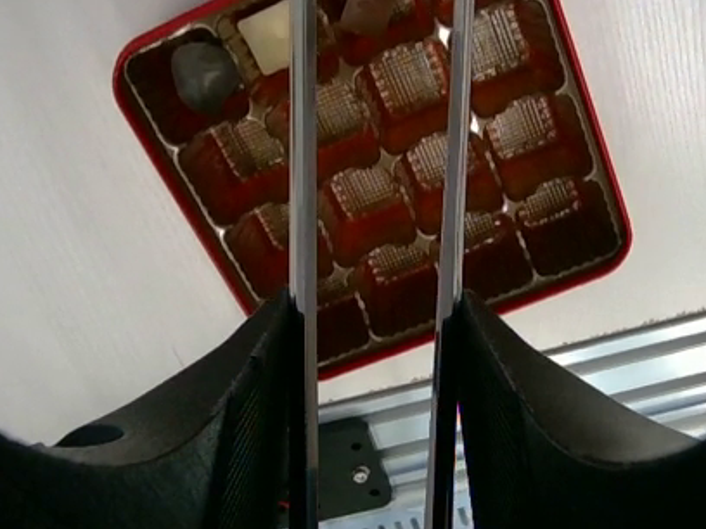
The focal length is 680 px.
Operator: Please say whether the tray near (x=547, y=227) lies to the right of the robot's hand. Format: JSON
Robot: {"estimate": true}
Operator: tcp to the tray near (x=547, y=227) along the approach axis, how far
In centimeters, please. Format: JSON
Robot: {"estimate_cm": 13.2}
